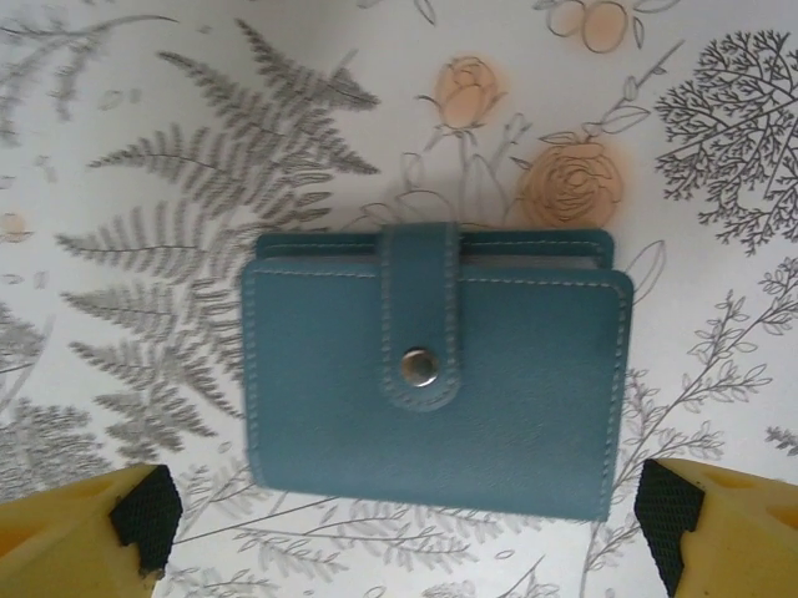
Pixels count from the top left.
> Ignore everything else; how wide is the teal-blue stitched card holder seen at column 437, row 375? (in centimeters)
10.1 cm
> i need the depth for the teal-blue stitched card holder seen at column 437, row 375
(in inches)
4.9 in
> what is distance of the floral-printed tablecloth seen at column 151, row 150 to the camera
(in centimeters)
15.5 cm
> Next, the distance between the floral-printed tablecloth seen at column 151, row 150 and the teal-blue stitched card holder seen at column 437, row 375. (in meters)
0.116 m
